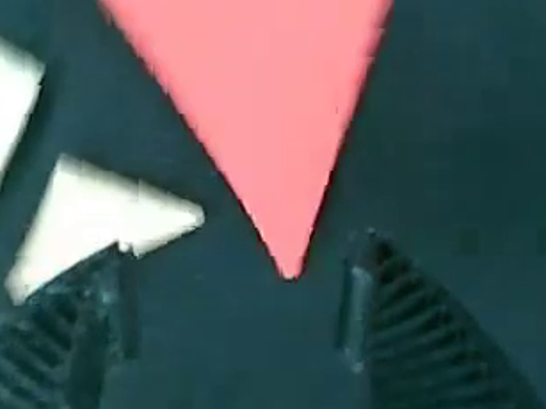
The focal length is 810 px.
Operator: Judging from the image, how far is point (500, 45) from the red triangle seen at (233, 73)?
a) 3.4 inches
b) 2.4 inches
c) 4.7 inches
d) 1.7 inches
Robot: b
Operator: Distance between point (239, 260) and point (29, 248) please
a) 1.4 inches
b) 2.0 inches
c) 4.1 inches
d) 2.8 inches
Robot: b
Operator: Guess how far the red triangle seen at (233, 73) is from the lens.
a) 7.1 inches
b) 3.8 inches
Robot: a
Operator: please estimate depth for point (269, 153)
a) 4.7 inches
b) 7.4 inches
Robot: b
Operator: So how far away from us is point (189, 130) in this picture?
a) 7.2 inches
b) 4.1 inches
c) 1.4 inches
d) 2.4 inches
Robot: a
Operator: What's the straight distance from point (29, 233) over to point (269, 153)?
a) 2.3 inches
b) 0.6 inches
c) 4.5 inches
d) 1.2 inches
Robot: a
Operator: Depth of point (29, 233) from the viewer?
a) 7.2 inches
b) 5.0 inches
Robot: a
